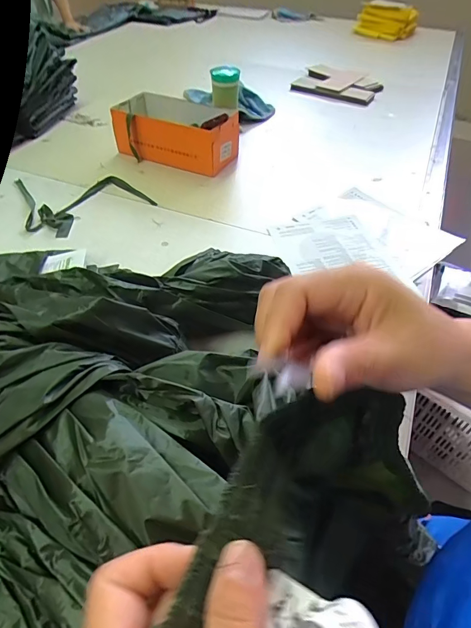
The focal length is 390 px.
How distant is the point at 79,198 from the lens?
0.895 metres

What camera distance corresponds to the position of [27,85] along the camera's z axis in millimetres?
1074

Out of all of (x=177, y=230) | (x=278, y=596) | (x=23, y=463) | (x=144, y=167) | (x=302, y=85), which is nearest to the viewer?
(x=278, y=596)

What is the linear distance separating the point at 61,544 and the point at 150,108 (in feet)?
3.356

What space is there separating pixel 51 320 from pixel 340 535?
0.343m

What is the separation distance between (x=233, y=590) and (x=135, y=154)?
104.7 centimetres

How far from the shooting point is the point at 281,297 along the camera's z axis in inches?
7.32

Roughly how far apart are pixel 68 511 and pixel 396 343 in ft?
0.970

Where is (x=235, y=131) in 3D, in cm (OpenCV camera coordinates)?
(0.1, -45.7, 97.6)

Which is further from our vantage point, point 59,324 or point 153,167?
point 153,167

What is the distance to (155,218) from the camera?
0.841 m

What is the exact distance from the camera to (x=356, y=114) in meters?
1.349

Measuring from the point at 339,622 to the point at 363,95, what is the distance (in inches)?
64.72

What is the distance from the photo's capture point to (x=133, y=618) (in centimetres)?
14.1

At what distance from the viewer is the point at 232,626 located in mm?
128

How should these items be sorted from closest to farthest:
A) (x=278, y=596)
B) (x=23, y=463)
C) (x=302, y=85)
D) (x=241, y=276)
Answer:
(x=278, y=596)
(x=23, y=463)
(x=241, y=276)
(x=302, y=85)

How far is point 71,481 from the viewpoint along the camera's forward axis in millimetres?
333

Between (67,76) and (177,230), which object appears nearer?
(177,230)

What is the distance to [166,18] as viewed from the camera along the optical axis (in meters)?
1.939

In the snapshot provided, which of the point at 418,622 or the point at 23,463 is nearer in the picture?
the point at 418,622

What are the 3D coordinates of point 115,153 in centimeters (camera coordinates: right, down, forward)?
(-32.2, -43.1, 104.5)

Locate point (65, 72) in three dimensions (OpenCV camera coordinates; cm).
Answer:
(-50.5, -71.7, 115.3)

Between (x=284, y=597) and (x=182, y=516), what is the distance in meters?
0.165
